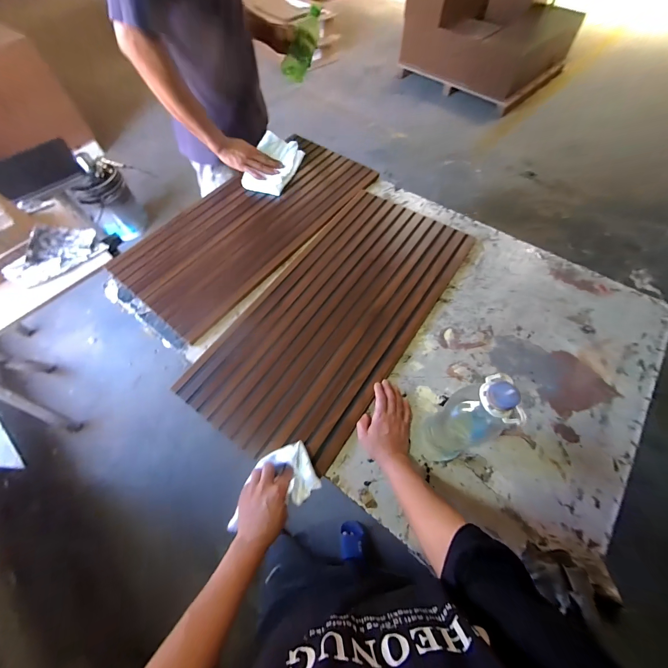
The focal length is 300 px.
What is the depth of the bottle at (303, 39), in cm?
100.6
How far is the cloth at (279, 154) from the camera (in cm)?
94.2
